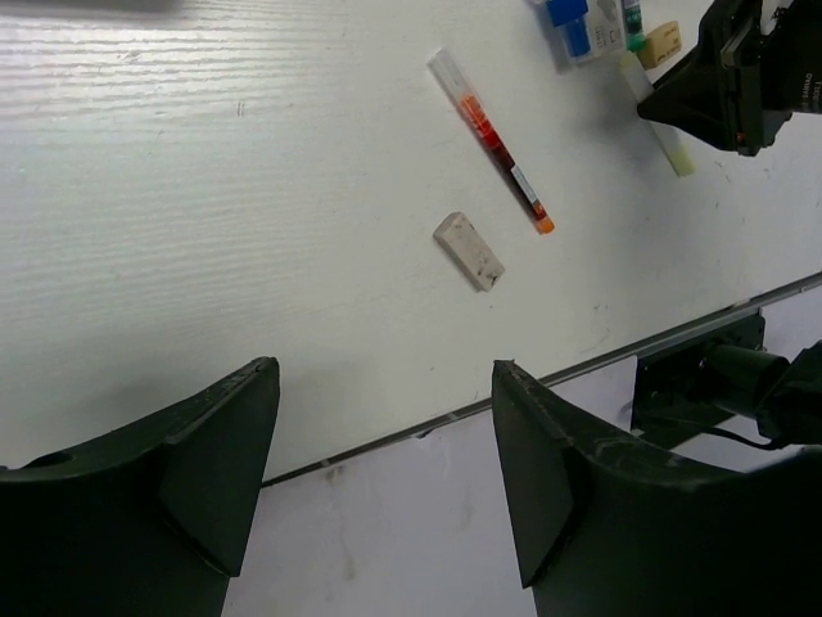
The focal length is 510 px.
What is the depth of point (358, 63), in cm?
26.9
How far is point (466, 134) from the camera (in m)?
0.312
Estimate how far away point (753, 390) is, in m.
0.435
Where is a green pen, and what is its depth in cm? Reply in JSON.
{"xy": [637, 39], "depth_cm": 35.9}
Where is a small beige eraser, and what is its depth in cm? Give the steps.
Pixel: (457, 237)
Endpoints: (457, 263), (483, 240)
Apparent size = √((483 − 457)² + (263 − 240)²) = 35 px
Physical size ≈ 2.3 cm
Depth = focal length × physical size / apparent size = 510 × 2.3 / 35 = 33.5 cm
